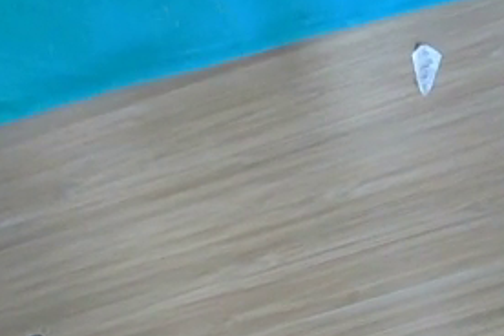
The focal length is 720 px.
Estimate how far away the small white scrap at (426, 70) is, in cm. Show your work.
Real span: about 1.5 cm
Edges: (426, 44), (426, 94)
Span in the image = 94 - 44 = 50 px
Distance = focal length * real span / span in the image = 720 * 1.5 / 50 = 21.6 cm
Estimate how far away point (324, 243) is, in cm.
26.2
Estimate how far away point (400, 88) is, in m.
0.232
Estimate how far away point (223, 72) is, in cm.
22.3
